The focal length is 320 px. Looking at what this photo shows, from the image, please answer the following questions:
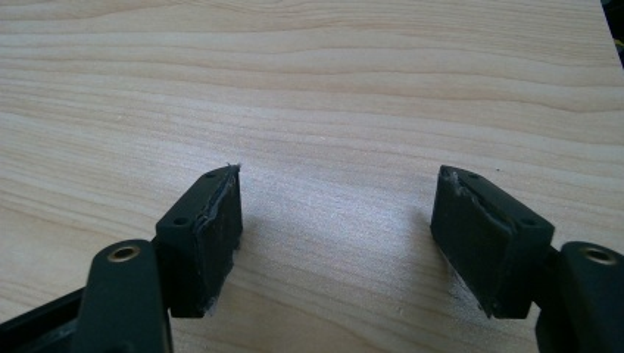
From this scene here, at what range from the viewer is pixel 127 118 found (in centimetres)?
13.1

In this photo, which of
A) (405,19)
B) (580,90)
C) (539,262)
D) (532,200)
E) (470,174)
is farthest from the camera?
(405,19)

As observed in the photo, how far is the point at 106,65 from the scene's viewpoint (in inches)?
5.71

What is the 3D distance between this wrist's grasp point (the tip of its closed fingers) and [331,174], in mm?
9

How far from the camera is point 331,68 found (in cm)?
14.1

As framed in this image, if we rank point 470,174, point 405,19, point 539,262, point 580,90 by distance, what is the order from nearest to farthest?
1. point 539,262
2. point 470,174
3. point 580,90
4. point 405,19

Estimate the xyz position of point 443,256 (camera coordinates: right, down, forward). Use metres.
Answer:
(0.043, 0.026, 0.103)

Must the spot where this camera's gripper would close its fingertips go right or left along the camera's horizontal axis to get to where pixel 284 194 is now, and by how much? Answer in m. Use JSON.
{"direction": "left", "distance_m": 0.018}

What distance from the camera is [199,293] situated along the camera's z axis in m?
0.067

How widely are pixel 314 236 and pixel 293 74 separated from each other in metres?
0.074

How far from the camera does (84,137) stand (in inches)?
4.99

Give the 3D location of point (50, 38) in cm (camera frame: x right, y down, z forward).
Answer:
(-12.6, -6.7, 15.4)

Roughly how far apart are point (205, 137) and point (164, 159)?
1.7cm

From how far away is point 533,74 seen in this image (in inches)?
5.44

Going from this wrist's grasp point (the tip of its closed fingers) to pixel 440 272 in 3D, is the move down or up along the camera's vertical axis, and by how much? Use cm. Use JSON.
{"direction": "down", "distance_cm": 2.4}

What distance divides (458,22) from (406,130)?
2.86 inches

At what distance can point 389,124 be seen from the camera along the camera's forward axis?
12.7 centimetres

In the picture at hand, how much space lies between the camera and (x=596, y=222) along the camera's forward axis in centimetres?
10.7

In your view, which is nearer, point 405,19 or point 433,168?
point 433,168

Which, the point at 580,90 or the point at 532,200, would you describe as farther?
the point at 580,90

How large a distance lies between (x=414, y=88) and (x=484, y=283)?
8.9 cm

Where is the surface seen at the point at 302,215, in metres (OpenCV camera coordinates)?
(-0.003, 0.013, 0.110)

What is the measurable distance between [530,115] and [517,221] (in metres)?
0.088

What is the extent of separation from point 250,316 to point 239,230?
0.085 ft

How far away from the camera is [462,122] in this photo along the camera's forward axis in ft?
0.415

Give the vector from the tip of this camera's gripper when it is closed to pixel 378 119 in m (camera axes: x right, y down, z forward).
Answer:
(0.018, -0.029, 0.016)

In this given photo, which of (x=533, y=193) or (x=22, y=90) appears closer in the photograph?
(x=533, y=193)
